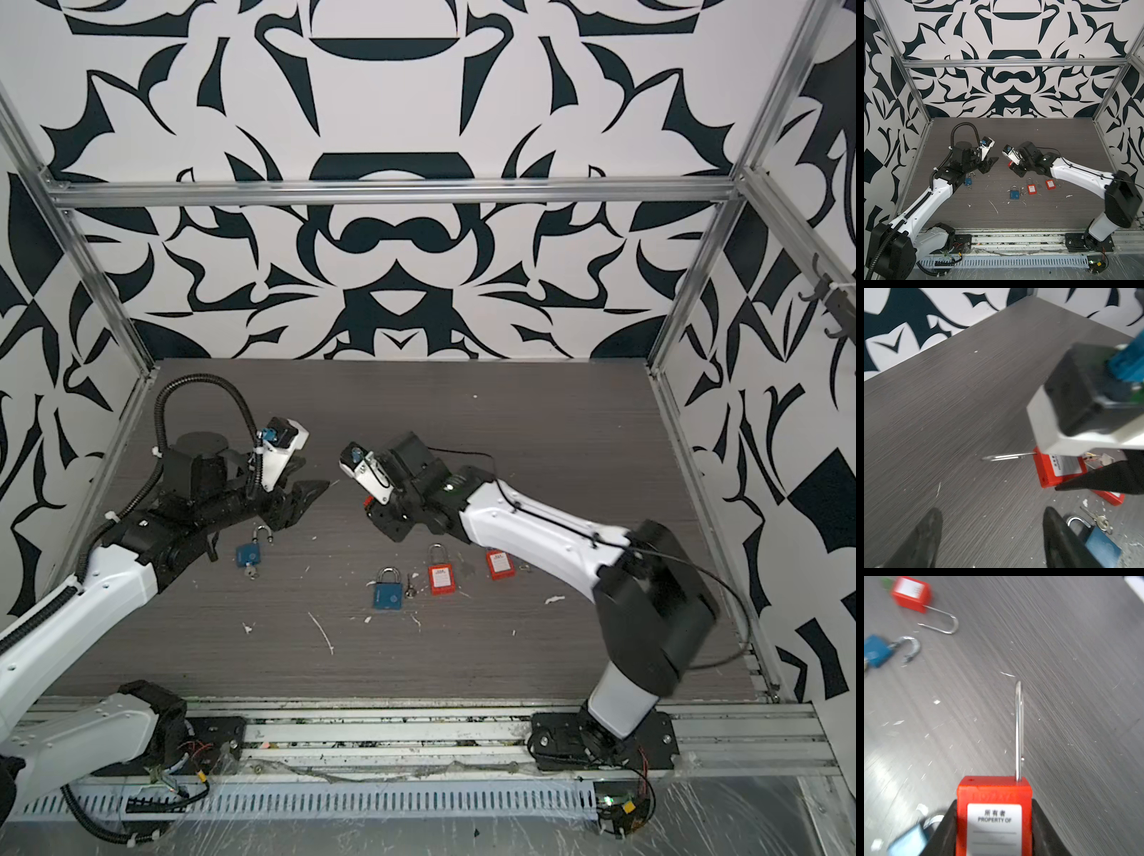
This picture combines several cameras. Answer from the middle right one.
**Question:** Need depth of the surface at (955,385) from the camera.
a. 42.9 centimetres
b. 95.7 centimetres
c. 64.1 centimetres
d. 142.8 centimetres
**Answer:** a.

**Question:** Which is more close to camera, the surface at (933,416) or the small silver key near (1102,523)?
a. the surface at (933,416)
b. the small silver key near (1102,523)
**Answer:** b.

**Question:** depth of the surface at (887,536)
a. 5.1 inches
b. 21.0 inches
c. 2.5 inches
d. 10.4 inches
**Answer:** d.

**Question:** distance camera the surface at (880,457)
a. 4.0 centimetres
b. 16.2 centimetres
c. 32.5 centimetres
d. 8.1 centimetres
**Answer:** c.

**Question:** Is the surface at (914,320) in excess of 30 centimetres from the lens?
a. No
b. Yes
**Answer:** b.

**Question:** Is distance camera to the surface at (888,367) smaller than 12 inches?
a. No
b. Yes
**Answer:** a.

